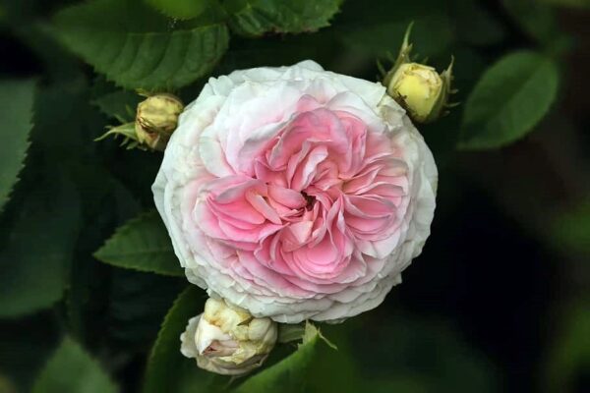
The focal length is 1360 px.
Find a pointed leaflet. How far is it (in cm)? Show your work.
Location: (508, 100)
Endpoints: (462, 147), (549, 59)
Size in pixels = √((549 - 462)² + (147 - 59)²) = 124 px
True size ≈ 4.1 cm
Distance from the camera = focal length × true size / size in pixels = 1360 × 4.1 / 124 = 45.0 cm
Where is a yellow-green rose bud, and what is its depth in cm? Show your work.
Location: (228, 339)
Endpoints: (180, 336), (275, 342)
Size in pixels = √((275 - 180)² + (342 - 336)²) = 95 px
True size ≈ 2.6 cm
Distance from the camera = focal length × true size / size in pixels = 1360 × 2.6 / 95 = 37.2 cm
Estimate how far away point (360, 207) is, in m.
0.366
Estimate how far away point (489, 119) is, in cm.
44.4
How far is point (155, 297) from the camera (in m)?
0.448
